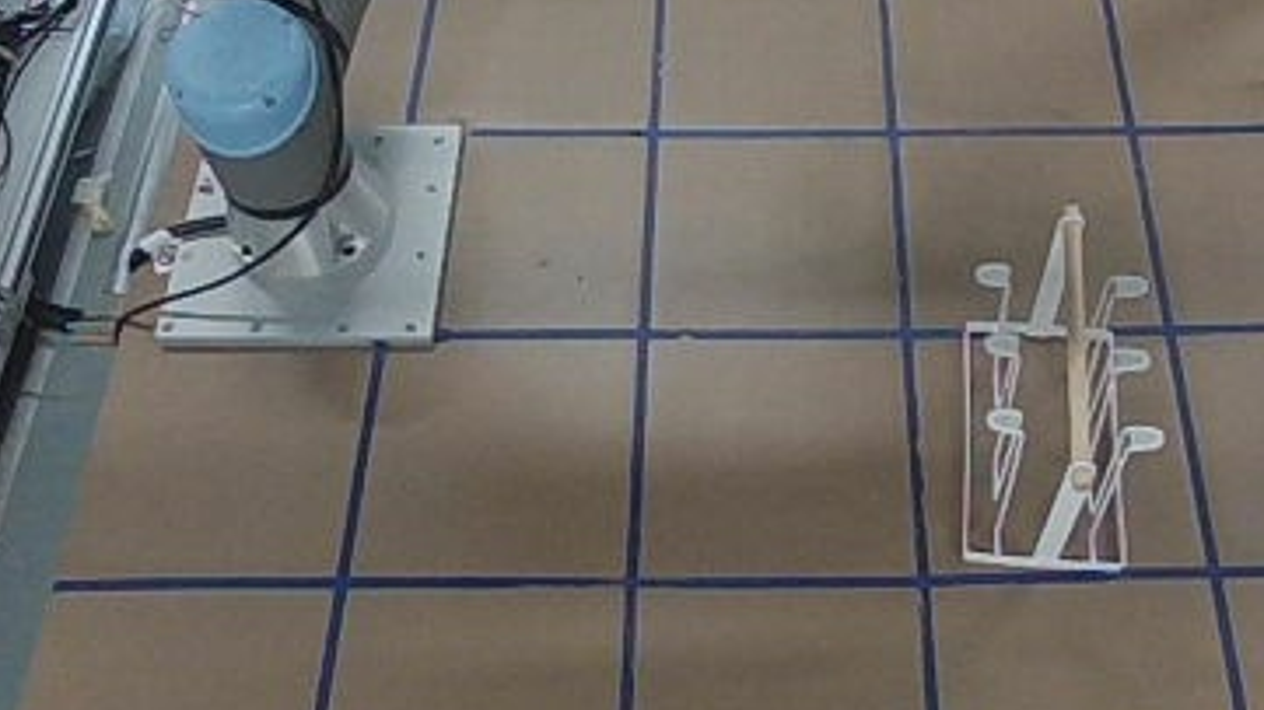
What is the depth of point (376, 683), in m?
1.02
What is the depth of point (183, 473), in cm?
111.4
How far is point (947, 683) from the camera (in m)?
1.02
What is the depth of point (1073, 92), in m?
1.32
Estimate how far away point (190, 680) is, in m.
1.02
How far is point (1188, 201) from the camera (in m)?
1.25
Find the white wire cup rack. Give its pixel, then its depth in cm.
(1041, 435), 111.9 cm
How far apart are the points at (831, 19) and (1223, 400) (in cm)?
57.6
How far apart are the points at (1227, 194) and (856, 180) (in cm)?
35.9
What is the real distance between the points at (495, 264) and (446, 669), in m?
0.39
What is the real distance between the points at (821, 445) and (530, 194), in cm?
39.3
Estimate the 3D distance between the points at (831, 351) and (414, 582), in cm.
41.2
